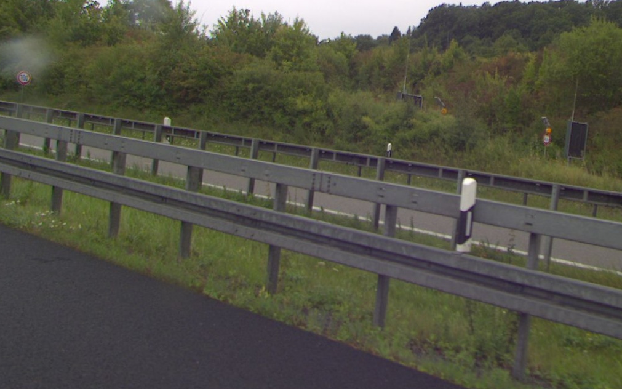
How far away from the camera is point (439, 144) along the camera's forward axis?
2307 cm

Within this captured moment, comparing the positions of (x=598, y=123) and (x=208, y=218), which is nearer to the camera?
(x=208, y=218)

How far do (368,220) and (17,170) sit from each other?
5170 mm

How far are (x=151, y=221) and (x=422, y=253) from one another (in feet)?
13.5

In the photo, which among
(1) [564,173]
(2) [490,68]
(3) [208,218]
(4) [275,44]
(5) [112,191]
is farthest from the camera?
(2) [490,68]

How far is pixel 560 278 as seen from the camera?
7.24 meters

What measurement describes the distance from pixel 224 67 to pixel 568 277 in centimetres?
2697

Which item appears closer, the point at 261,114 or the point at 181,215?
the point at 181,215

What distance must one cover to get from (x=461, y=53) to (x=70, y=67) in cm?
4697

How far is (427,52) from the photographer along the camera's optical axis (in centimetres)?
7724

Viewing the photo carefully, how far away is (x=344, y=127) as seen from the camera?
2625cm

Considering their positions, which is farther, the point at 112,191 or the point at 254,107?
the point at 254,107

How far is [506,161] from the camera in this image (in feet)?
69.2

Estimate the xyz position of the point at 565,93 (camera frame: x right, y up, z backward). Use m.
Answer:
(23.01, 8.71, -52.13)

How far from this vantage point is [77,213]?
9509 mm

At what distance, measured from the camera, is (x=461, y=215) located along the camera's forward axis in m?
4.76

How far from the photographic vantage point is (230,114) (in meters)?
31.1

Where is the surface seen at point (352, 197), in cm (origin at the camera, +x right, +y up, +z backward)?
(38, -2, -542)

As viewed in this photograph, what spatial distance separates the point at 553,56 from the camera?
50.7 m

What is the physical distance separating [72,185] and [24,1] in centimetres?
4994

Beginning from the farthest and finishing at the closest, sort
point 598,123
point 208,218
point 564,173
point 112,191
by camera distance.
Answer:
point 598,123
point 564,173
point 112,191
point 208,218

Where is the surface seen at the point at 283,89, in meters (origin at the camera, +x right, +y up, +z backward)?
(-1.21, 4.77, -28.74)

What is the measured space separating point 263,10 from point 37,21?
71.3 ft
